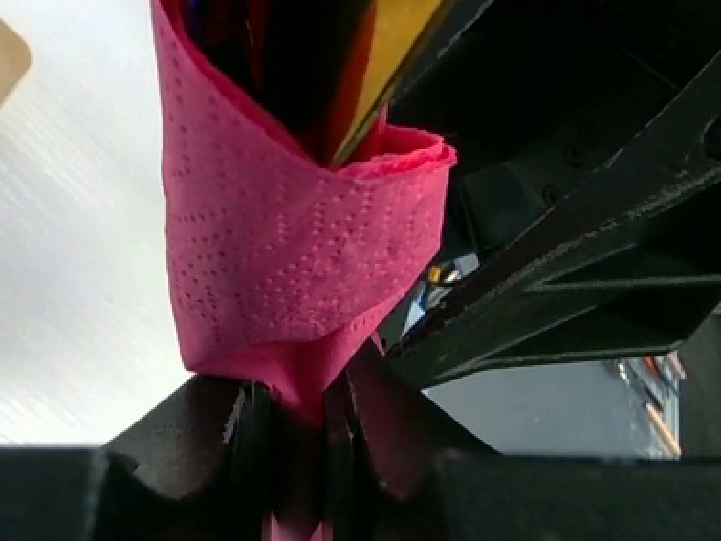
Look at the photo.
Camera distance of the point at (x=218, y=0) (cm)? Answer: About 7.7 cm
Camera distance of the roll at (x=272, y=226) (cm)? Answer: About 8.5 cm
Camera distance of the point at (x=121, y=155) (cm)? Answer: About 37.8 cm
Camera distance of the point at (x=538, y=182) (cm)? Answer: About 20.4 cm
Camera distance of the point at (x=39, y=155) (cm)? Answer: About 33.9 cm
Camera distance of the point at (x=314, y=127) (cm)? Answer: About 8.1 cm
